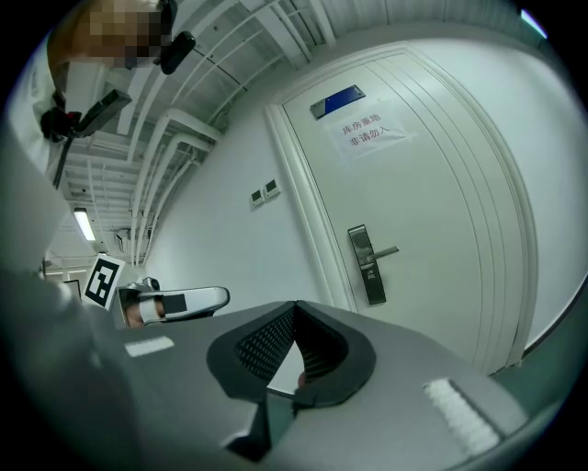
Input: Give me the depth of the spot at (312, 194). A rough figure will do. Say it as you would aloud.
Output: Six hundred seven millimetres.
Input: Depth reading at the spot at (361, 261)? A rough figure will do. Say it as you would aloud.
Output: Five hundred twenty millimetres.
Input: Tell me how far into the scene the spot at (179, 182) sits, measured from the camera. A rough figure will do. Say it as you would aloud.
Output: One thousand three hundred thirty-five millimetres.
